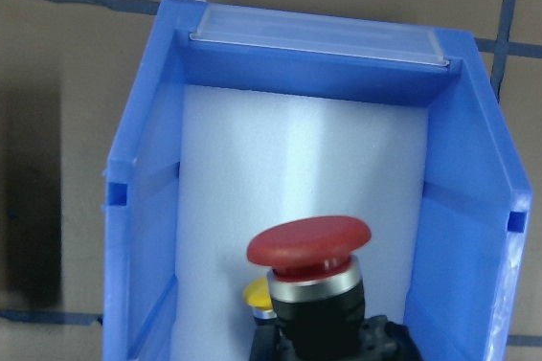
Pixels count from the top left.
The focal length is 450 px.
Seen from the camera, the red button at (310, 246) lies at a depth of 14.0 centimetres.
The true length of the red button at (310, 246), not its pixel size, is 4.2 centimetres.
The blue bin at (204, 44) is at a depth of 26.3 centimetres.
